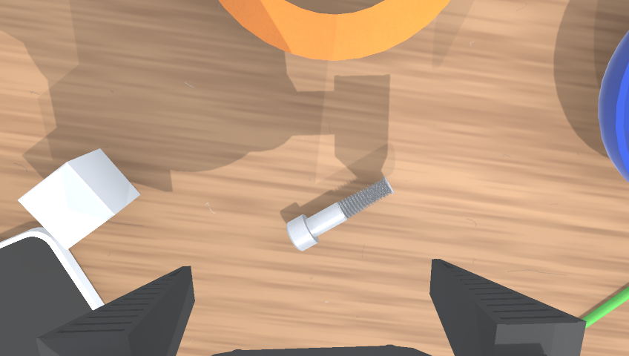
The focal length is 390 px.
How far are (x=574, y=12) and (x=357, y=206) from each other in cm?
12.7

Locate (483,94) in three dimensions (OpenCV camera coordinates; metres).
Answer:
(0.078, -0.038, 0.182)

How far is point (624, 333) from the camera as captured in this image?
0.220 m

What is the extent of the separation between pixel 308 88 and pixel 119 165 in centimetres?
9.7

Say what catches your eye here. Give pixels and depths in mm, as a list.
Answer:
- bolt (334, 215): 184 mm
- cube (79, 197): 163 mm

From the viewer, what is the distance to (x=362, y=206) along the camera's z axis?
18.4cm

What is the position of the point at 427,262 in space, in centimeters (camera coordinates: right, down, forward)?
(5.9, 4.4, 20.5)

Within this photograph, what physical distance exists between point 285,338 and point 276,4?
168 millimetres

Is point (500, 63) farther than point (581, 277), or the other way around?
point (581, 277)

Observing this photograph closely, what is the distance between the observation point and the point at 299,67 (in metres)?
0.177

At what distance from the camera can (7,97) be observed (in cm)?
17.8

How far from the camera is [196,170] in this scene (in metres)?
0.189

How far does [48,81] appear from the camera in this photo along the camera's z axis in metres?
0.177

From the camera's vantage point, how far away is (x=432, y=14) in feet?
0.489

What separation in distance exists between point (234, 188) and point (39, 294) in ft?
0.368

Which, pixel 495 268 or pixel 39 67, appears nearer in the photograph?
pixel 39 67

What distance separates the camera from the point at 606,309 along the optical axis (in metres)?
0.210
